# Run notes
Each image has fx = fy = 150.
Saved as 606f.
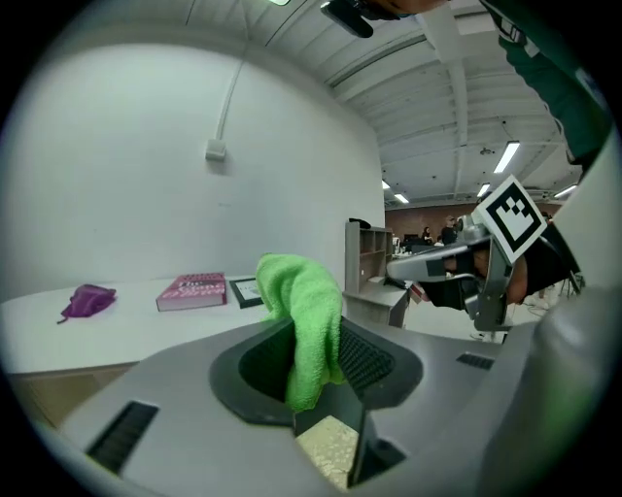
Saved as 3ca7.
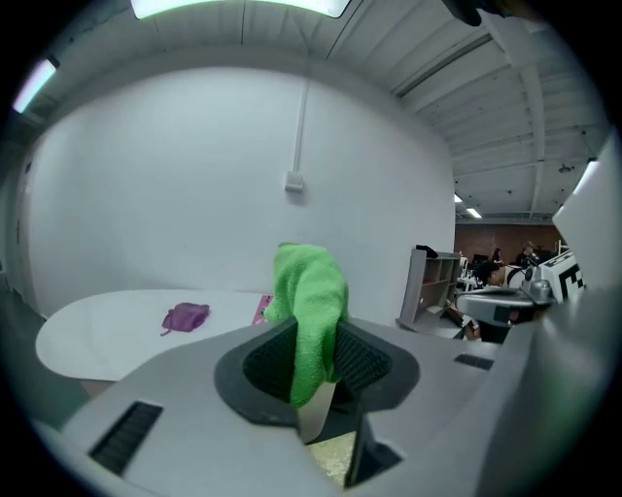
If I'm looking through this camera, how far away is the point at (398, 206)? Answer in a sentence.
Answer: The range from the camera to the point at (398, 206) is 962 millimeters.
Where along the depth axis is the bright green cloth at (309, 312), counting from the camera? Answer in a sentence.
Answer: Seen from the camera, the bright green cloth at (309, 312) lies at a depth of 99 millimeters.
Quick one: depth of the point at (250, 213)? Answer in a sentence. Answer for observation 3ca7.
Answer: The z-distance from the camera to the point at (250, 213) is 669 millimeters.
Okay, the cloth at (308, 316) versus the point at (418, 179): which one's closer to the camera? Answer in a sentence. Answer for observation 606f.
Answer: Between the cloth at (308, 316) and the point at (418, 179), the one that comes first in depth is the cloth at (308, 316).
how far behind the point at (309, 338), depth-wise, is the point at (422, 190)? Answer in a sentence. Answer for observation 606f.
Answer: Relative to the point at (309, 338), the point at (422, 190) is further back by 3967 millimeters.
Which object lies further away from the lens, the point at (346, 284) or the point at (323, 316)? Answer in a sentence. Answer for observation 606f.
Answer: Of the point at (346, 284) and the point at (323, 316), the one farther from the camera is the point at (346, 284).
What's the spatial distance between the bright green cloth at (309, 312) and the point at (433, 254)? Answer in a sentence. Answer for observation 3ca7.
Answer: In the real scene, the bright green cloth at (309, 312) and the point at (433, 254) are separated by 1300 millimeters, point to point.
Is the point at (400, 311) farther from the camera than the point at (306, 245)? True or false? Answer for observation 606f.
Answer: True
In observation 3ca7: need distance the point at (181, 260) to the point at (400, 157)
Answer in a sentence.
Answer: The distance from the point at (181, 260) to the point at (400, 157) is 1577 millimeters.
